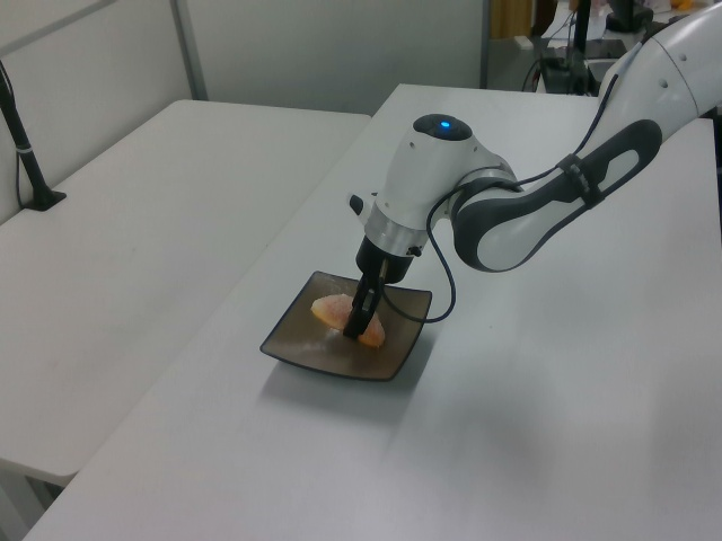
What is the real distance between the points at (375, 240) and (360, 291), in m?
0.10
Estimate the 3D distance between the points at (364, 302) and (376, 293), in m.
0.02
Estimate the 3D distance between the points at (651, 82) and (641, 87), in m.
0.01
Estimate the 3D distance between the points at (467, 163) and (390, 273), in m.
0.18
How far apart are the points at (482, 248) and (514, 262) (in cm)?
4.6
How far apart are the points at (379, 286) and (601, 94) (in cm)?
37.0
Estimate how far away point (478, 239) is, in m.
0.80
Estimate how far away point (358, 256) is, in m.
0.95
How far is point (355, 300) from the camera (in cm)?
98.1
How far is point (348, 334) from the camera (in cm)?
101.2
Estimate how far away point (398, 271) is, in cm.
93.1
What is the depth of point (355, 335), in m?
1.01
